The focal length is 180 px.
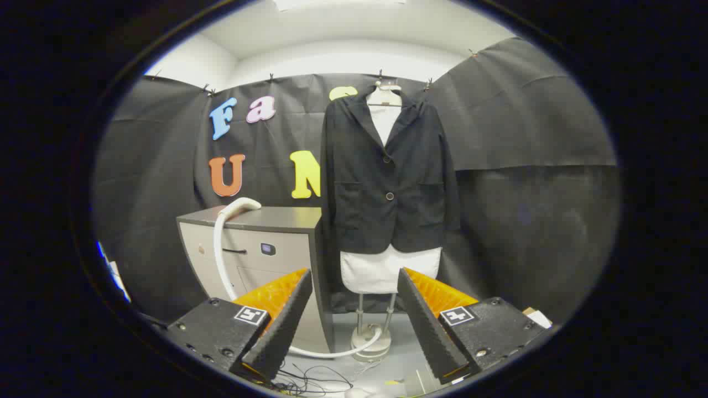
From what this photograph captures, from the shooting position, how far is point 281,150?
3.047ft

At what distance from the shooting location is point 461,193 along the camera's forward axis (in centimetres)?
72.6

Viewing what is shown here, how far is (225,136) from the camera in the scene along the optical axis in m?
0.85

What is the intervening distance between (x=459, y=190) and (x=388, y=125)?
0.49 m

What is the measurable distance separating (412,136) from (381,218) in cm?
30.9

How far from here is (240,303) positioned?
0.240 feet

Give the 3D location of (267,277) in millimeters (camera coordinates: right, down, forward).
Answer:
(-270, 255, 430)

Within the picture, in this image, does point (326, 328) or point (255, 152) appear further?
point (255, 152)

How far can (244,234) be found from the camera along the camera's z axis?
401mm

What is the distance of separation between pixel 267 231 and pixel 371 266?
0.33 metres

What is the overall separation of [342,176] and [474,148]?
58.0 centimetres

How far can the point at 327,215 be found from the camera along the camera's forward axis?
0.55 meters

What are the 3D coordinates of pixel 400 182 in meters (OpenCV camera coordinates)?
(0.121, -0.067, 0.516)

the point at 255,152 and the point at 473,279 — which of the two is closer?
the point at 473,279

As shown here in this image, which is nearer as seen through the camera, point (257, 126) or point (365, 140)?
point (365, 140)

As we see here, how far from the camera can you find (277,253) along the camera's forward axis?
1.379ft

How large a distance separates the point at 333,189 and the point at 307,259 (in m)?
0.25

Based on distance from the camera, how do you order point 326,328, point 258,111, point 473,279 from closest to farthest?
point 326,328 → point 473,279 → point 258,111

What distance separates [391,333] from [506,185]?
1.04 m

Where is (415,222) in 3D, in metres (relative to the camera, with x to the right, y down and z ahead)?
(0.171, 0.071, 0.525)

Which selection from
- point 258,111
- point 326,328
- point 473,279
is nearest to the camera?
point 326,328

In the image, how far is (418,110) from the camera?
1.653 ft

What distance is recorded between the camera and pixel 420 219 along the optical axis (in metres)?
0.53
